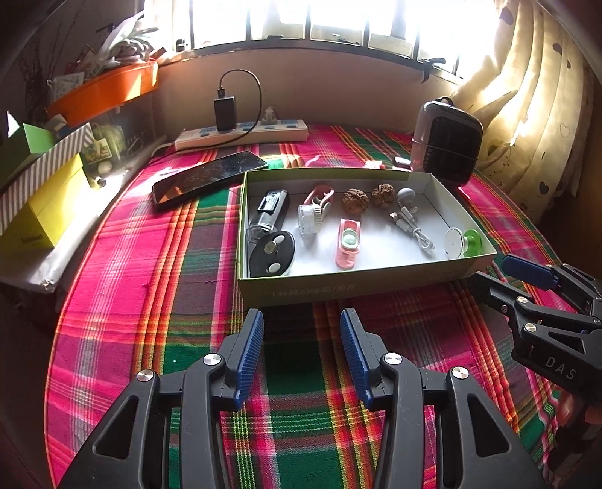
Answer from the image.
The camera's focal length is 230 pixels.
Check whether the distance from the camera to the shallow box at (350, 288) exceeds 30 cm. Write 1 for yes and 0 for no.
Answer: 0
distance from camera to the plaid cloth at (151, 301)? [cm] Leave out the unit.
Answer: 16.4
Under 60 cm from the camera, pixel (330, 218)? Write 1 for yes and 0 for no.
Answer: 1
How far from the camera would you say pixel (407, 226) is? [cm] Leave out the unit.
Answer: 22.9
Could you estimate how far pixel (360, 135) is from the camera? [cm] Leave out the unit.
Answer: 45.2
